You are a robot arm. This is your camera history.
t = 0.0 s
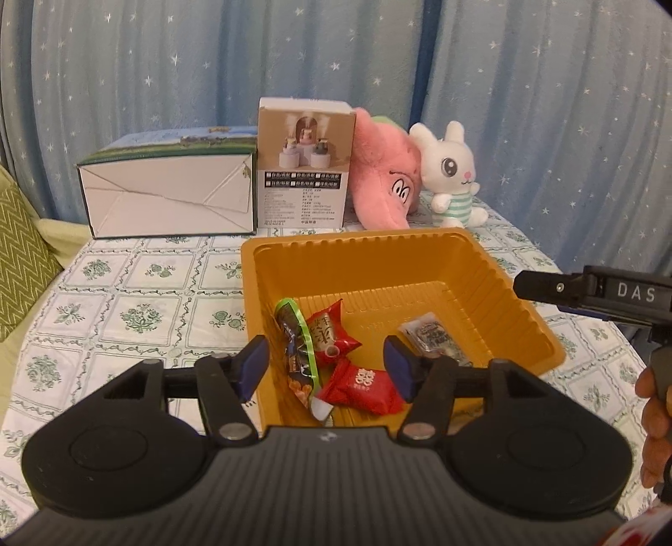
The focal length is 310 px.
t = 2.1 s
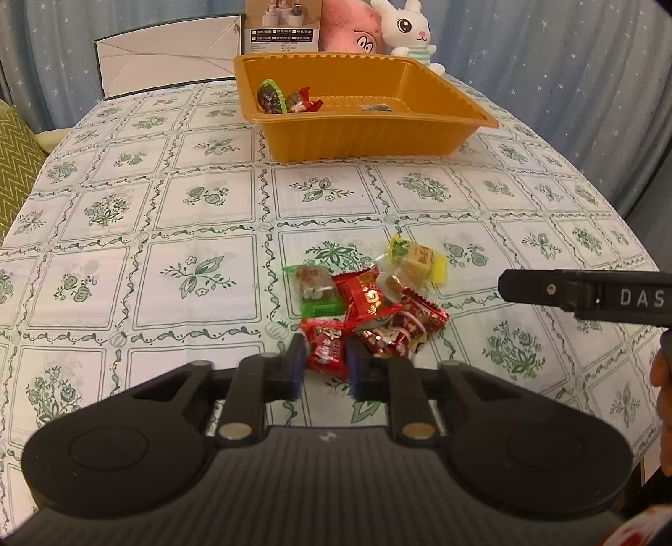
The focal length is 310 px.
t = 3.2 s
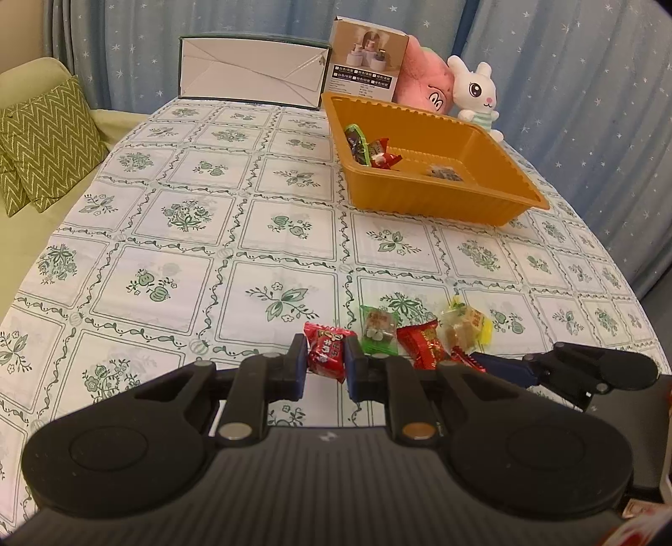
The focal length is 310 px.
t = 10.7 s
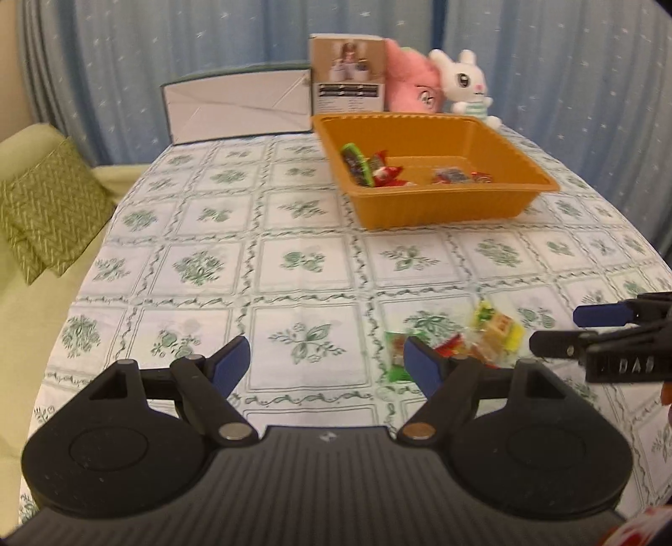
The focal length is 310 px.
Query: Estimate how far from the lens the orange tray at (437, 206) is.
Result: 299 mm.
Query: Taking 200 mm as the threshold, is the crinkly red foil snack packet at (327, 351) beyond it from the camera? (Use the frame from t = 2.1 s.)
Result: Nope.
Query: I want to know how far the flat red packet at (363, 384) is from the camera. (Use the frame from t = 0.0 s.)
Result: 238 mm.
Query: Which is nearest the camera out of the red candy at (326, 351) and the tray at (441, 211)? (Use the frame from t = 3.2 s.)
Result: The red candy.
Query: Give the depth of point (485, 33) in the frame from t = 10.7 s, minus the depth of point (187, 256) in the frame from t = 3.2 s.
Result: 315 mm.
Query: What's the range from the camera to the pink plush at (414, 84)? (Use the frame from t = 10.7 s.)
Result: 518 mm.
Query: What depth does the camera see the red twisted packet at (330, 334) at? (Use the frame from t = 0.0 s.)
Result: 268 mm.
